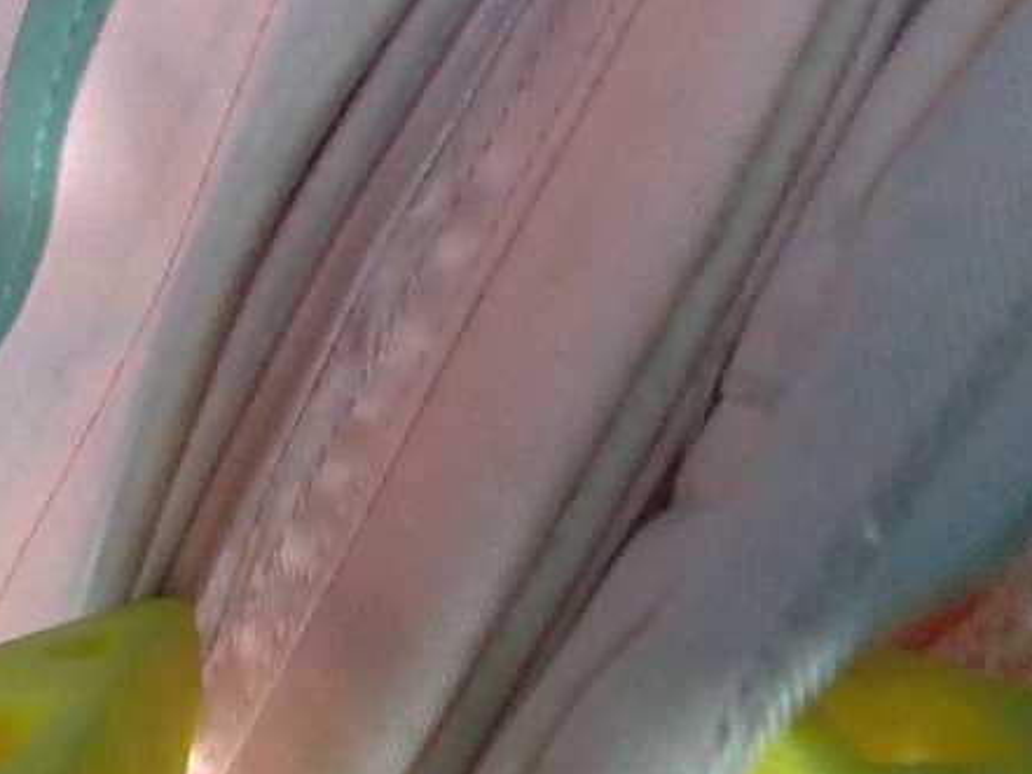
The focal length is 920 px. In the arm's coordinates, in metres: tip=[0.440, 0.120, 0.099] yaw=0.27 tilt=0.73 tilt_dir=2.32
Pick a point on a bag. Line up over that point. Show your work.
Bag: pixel (506, 218)
Where the gripper would land: (421, 643)
Error right in the image ≈ 0.014 m
Error up in the image ≈ 0.040 m
Image right, in the arm's axes = (cos(yaw), sin(yaw)) = (cos(0.27), sin(0.27)) = (0.964, 0.267)
Image up, in the arm's axes = (-sin(yaw), cos(yaw)) = (-0.267, 0.964)
Move = error right * image right + error up * image up = 0.014 * (0.964, 0.267) + 0.040 * (-0.267, 0.964) = (0.003, 0.042) m
Goal = tip + move = (0.440, 0.120) + (0.003, 0.042) = (0.443, 0.162) m
Length of the move = sqrt(0.003^2 + 0.042^2) = 0.042 m
Lined up already (within 0.02 m)? 0.042 >= 0.02, so no
